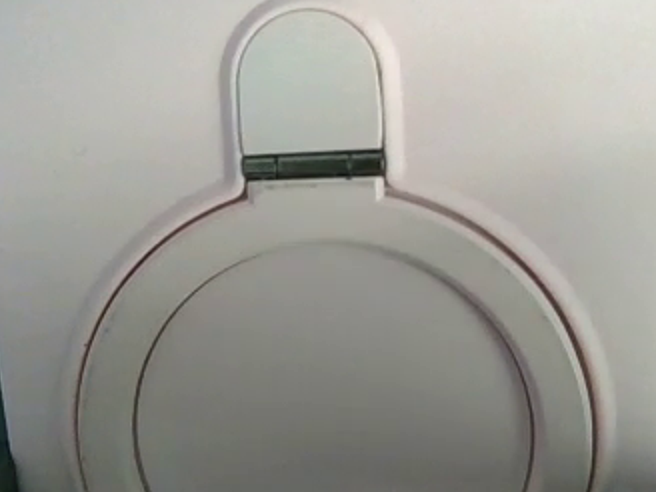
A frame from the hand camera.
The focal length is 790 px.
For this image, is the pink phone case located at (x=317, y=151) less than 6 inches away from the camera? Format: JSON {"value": true}
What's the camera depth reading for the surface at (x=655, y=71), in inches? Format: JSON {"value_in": 3.0}
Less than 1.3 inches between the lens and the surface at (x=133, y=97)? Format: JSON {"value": false}
